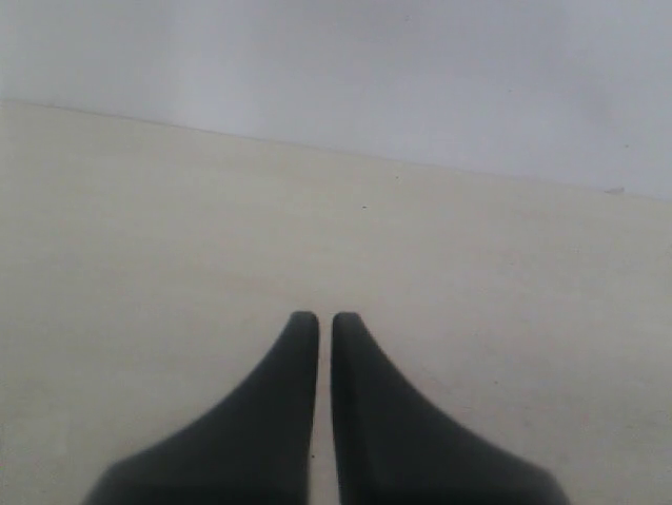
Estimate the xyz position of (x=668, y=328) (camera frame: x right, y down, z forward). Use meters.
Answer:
(0.285, 0.065, 0.453)

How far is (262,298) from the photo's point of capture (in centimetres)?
41.6

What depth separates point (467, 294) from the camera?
0.457 metres

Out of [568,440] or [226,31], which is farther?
[226,31]

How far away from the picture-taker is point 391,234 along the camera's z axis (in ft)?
1.718

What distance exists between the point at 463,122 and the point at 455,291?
273 mm

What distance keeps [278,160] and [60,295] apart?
31.2cm

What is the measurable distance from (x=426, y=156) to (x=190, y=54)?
0.317 metres

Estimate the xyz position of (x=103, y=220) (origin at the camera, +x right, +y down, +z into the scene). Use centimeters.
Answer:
(-21.4, -2.9, 47.9)

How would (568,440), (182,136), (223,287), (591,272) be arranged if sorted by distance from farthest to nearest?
(182,136) → (591,272) → (223,287) → (568,440)

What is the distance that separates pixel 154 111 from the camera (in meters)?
0.654

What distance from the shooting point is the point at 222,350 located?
0.367 metres

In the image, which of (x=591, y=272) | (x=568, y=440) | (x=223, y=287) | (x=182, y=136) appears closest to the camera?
(x=568, y=440)

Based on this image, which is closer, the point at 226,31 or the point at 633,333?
the point at 633,333

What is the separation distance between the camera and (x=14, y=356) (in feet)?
1.113

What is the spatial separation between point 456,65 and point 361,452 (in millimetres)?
605

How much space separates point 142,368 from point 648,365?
37.4 cm

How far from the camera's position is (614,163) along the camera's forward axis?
66.2 centimetres

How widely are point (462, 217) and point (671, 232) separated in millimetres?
249

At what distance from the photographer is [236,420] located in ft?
0.232

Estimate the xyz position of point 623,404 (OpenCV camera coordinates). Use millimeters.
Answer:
(201, 106, 373)

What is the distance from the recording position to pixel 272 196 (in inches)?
21.93

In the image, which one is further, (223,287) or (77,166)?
(77,166)
